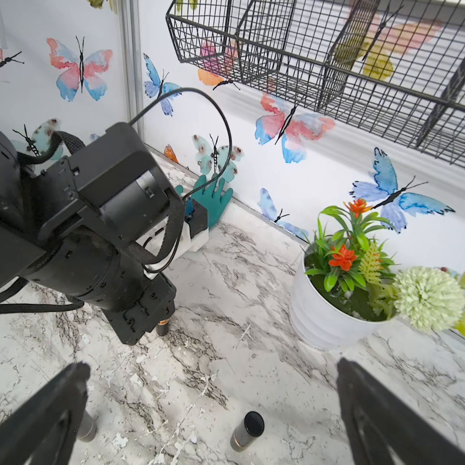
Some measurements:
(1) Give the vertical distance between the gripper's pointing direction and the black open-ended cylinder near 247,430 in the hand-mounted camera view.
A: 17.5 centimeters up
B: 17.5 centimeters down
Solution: B
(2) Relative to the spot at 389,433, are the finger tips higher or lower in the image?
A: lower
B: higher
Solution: B
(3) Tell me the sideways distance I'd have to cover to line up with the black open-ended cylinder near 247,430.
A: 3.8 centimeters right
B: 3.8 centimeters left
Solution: A
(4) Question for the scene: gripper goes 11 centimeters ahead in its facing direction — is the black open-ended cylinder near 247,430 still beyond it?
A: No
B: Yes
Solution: A
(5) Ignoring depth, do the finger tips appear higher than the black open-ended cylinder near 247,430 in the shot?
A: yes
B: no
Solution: A
